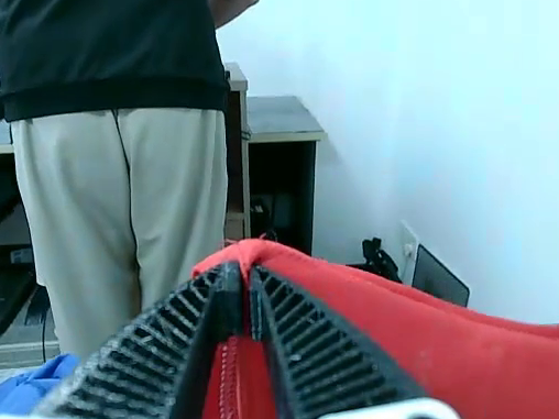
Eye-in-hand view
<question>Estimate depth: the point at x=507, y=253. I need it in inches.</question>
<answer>39.2 in</answer>
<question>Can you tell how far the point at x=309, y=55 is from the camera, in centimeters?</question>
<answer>144.6 cm</answer>
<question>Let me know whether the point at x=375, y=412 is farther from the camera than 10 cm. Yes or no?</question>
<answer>No</answer>
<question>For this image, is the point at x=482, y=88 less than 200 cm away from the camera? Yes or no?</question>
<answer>Yes</answer>
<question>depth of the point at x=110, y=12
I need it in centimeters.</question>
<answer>65.4 cm</answer>
